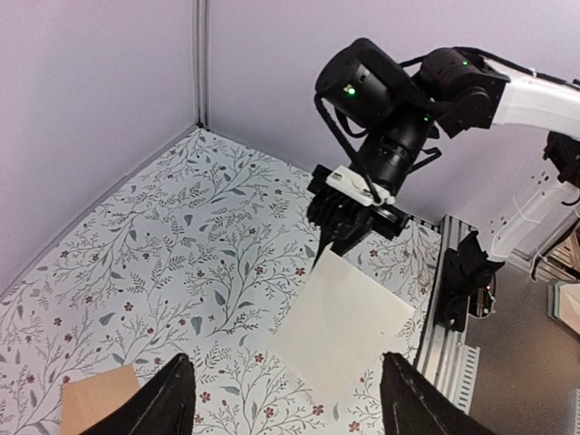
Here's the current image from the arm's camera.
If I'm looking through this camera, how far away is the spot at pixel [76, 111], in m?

0.475

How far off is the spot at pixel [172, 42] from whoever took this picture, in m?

0.626

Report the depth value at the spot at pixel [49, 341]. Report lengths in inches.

15.3

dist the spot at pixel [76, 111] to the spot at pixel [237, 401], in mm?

582

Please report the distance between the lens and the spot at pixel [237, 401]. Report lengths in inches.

15.5

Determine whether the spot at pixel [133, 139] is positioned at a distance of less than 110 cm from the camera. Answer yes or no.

yes

